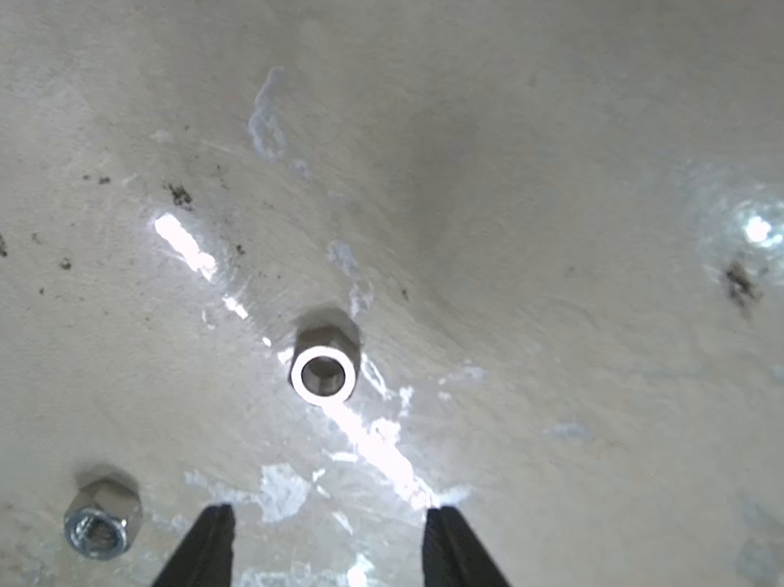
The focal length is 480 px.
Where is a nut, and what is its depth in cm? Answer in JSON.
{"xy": [102, 525], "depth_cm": 13.7}
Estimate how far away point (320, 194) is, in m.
0.109
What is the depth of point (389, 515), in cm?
13.7
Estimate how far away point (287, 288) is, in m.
0.116
